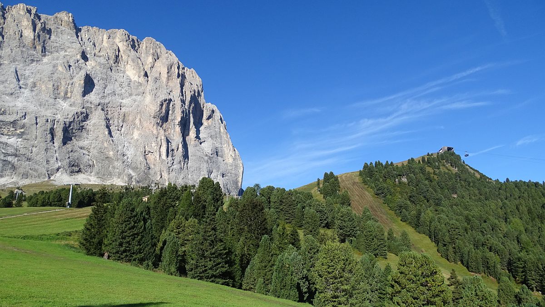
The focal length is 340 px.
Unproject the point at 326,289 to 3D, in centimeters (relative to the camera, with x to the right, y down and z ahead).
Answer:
(947, 2393, 6047)

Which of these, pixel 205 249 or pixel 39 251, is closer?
pixel 39 251

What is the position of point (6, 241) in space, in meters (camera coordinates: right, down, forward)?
(-42.86, 14.14, 55.31)

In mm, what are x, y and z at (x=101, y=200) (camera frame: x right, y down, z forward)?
(-35720, 9941, 72000)

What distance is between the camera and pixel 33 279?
1176 inches

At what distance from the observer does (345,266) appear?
2405 inches

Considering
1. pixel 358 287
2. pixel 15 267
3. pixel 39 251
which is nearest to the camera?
pixel 15 267

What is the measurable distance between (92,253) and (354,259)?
48399mm

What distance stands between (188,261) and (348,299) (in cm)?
2890

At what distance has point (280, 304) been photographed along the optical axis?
42438 millimetres

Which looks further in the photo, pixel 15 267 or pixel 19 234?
pixel 19 234

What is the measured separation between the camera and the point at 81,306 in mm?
22906

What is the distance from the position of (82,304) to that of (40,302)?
8.42ft

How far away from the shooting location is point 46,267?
3738 cm

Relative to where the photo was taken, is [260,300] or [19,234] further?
[19,234]

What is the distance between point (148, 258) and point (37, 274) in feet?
105

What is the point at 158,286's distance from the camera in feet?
121

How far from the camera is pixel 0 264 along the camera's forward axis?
3488cm

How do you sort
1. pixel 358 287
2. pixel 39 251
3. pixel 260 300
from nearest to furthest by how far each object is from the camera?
1. pixel 260 300
2. pixel 39 251
3. pixel 358 287

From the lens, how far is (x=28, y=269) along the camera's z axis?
34.2 m

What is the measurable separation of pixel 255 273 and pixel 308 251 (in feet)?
64.3

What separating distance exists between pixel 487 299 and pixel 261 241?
149 feet

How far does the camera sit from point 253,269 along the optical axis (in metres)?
64.8
